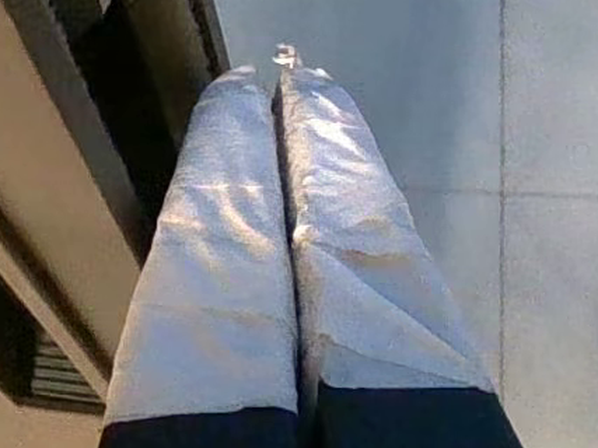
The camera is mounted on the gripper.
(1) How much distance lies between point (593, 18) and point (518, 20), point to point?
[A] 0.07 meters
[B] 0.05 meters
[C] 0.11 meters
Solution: C
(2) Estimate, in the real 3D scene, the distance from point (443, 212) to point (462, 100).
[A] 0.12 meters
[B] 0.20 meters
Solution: B
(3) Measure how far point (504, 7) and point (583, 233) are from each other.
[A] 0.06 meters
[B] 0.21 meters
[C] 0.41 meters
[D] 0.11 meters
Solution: C
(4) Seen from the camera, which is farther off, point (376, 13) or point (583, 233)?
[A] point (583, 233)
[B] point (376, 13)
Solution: B
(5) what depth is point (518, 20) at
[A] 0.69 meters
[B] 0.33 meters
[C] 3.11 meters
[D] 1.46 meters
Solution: D
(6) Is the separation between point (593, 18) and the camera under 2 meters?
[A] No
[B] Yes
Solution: B
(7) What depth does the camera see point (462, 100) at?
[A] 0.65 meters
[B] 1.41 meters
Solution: B
